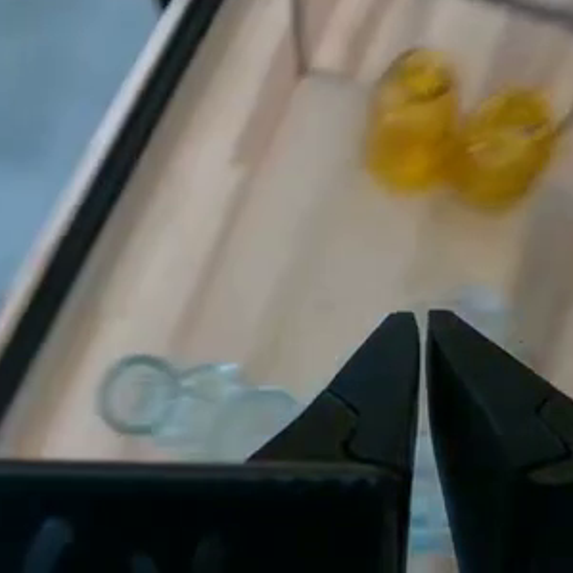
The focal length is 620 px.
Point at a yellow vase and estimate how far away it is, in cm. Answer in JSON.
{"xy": [414, 92], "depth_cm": 36.0}
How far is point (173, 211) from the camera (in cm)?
49.2
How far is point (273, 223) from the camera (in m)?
0.449
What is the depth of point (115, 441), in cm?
43.4
